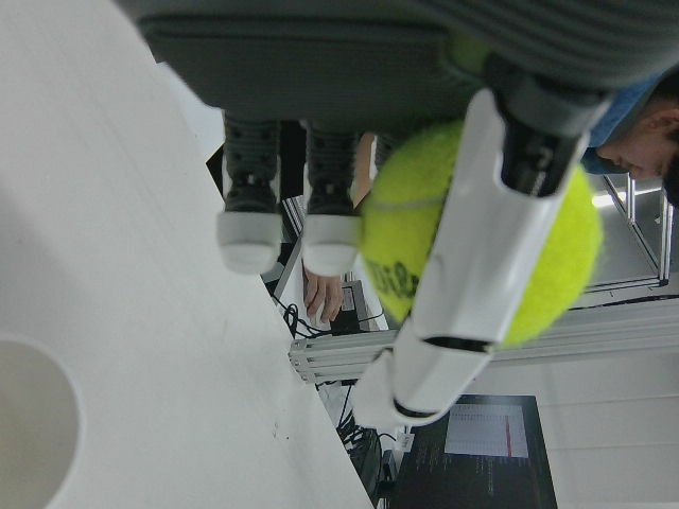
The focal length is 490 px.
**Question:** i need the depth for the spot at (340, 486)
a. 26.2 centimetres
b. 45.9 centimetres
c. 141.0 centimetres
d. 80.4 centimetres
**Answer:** d.

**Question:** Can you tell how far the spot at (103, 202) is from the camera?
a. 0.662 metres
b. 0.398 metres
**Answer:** b.

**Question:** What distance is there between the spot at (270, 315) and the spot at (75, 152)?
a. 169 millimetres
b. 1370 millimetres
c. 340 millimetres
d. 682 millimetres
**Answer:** c.

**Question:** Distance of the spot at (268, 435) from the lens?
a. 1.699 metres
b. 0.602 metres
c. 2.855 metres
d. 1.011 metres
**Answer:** b.

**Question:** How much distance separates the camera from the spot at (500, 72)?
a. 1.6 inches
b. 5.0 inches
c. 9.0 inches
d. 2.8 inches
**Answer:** d.

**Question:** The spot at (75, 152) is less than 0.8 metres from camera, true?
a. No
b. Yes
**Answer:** b.

